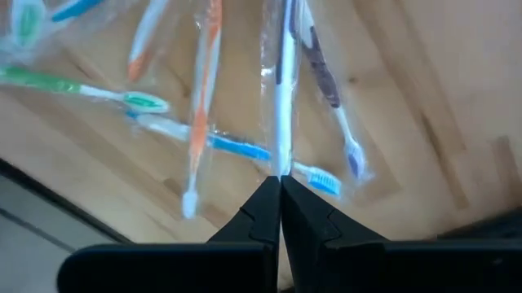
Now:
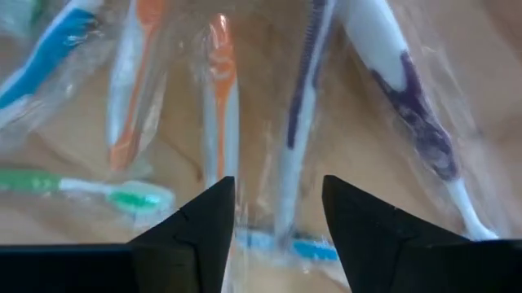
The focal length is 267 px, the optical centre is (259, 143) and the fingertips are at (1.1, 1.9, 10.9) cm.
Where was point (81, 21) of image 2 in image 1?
out of view
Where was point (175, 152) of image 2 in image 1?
[172, 75]
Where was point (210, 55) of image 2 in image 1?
[207, 10]
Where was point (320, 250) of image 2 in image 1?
[261, 151]
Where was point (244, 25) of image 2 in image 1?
out of view
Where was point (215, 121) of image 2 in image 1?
[205, 54]
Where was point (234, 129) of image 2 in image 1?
[215, 61]
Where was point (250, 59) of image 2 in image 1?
[231, 17]
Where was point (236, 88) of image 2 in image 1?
[219, 34]
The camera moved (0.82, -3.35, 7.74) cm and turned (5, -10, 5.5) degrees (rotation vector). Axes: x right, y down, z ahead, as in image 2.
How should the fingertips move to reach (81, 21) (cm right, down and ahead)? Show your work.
In image 1: out of view, so can't triangulate
Depth by eye ≈ 9.4 cm
Right of the camera = (x − centre x) × depth / focal length = (81 − 259) × 9.4 / 267 = -6.3 cm
Down from the camera = (y − centre y) × depth / focal length = (21 − 143) × 9.4 / 267 = -4.3 cm
Offset = (right, down, depth) − fingertips = (-6.3, -4.3, 9.4) − (1.1, 1.9, 10.9) = (-7.4, -6.2, -1.5) cm
Is that point where the fingertips would close? no
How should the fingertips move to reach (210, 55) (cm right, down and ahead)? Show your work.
In image 1: (207, 10)
Lens distortion: small
Without the rotation = (207, 10) rotated by (-5, 10, -5.5) degrees = (245, 43)
Disparity in x = 245 − 210 = 35 px
Pixels from centre = 245 − 259 = -14 px
Depth = (focal length × move right − pixels from centre × move ahead) / disparity = (267 × 0.82 − (-14) × 7.74) / 35 = (218.94 − (-108.36)) / 35 = 327.3 / 35 = 9.4 cm
Right of the camera = (x − centre x) × depth / focal length = (210 − 259) × 9.4 / 267 = -1.7 cm
Down from the camera = (y − centre y) × depth / focal length = (55 − 143) × 9.4 / 267 = -3.1 cm
Offset = (right, down, depth) − fingertips = (-1.7, -3.1, 9.4) − (1.1, 1.9, 10.9) = (-2.8, -5.0, -1.5) cm
Is that point where the fingertips would close? no
